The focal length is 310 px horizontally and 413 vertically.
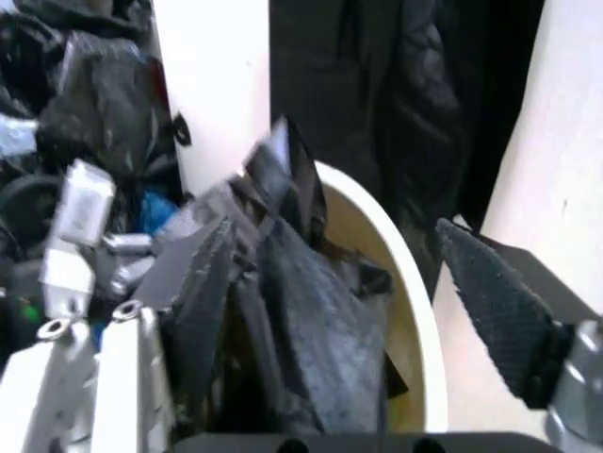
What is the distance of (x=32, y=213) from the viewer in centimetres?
55.2

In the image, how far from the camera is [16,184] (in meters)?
0.536

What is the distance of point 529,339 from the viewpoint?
80mm

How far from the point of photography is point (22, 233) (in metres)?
0.550
